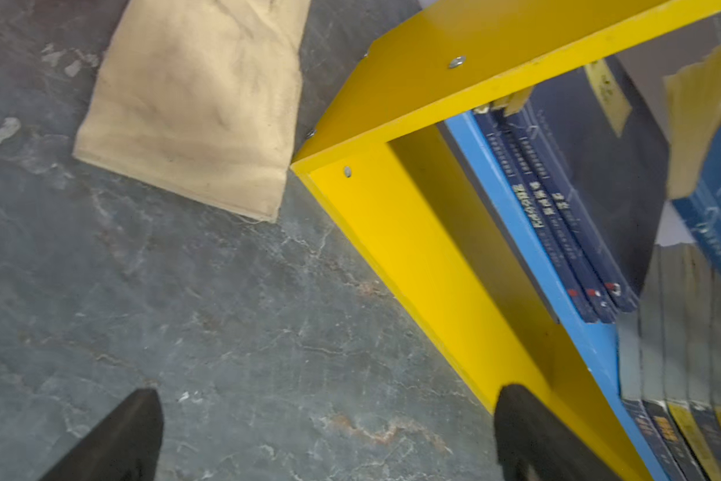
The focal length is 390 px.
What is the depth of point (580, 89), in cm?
25.4
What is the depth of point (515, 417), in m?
0.085
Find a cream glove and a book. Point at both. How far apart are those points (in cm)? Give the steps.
Cream glove: pixel (188, 125), depth ≈ 25.4 cm
Book: pixel (587, 129), depth ≈ 25.5 cm
Offset in the image plane ≈ 25.9 cm
Depth offset = 25.5 - 25.4 = 0.1 cm
Straight-line distance = √(offset in the image plane² + depth offset²) = √(25.9² + 0.1²) = 25.9 cm
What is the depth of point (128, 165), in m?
0.219
